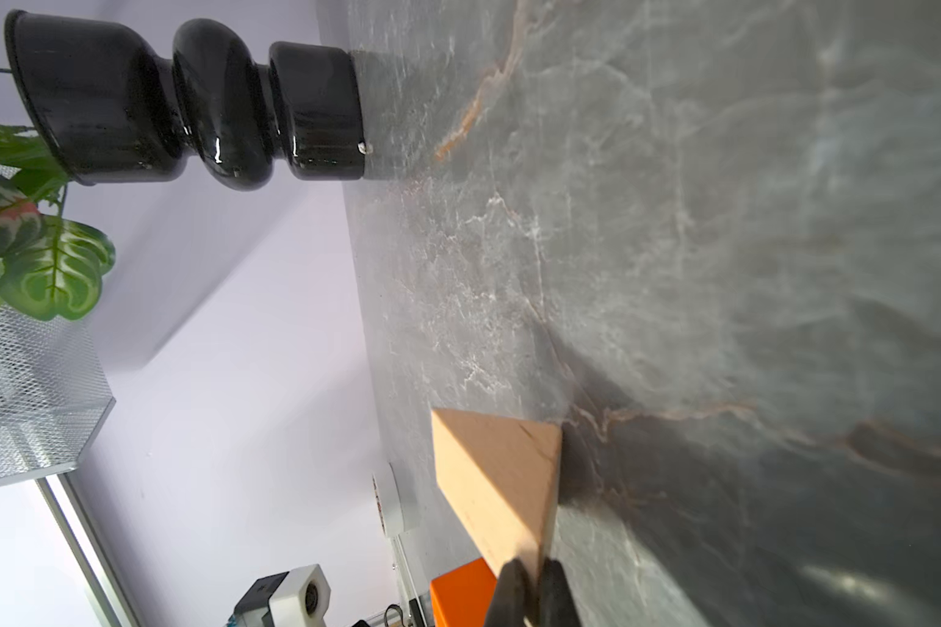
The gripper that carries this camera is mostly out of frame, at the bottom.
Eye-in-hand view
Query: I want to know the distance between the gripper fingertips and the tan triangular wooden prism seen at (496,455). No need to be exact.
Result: 3 centimetres.
